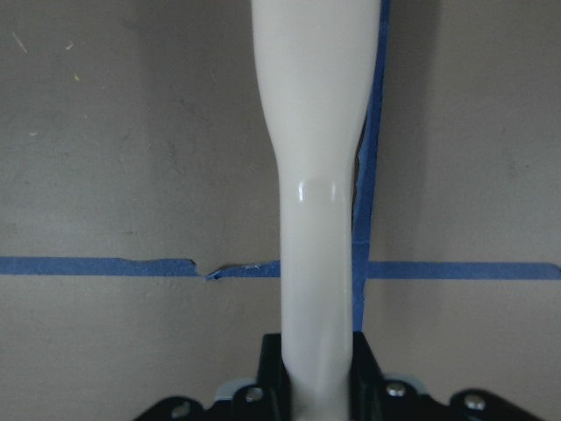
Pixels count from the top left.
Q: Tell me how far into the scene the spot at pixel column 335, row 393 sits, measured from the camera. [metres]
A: approx. 0.137 m
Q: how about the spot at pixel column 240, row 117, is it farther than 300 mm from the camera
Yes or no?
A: no
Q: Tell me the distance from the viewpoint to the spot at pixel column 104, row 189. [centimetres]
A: approx. 19.6 cm
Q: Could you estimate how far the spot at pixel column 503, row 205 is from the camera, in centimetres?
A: approx. 20.1 cm
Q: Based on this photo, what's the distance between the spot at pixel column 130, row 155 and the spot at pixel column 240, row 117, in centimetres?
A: approx. 5.5 cm
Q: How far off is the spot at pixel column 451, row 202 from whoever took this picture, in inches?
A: approx. 7.9 in
